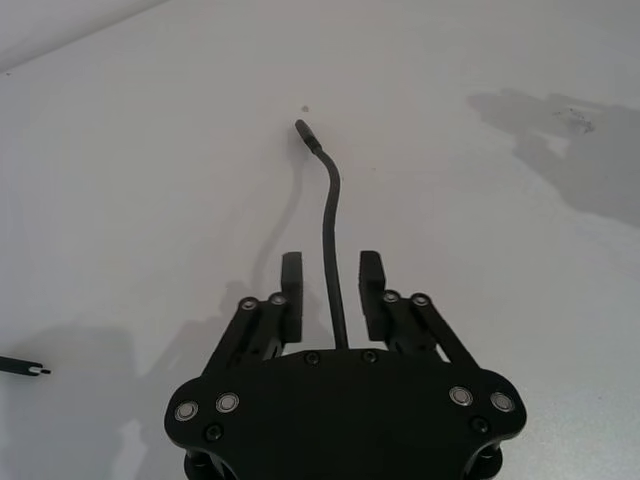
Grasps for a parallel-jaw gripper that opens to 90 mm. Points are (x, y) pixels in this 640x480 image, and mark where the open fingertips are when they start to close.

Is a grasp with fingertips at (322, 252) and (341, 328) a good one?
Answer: No

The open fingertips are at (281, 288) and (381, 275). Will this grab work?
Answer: Yes

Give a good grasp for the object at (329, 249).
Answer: [[279, 281], [383, 278]]

